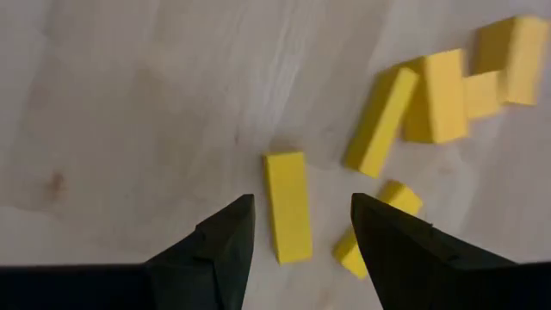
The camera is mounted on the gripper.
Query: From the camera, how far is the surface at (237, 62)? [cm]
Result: 18.2 cm
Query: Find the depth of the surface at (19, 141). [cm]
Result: 15.5 cm
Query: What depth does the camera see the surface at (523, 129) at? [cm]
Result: 25.6 cm
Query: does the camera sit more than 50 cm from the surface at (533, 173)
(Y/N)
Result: N
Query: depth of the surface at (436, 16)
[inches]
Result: 8.6 in
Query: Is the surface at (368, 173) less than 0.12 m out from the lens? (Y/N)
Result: N
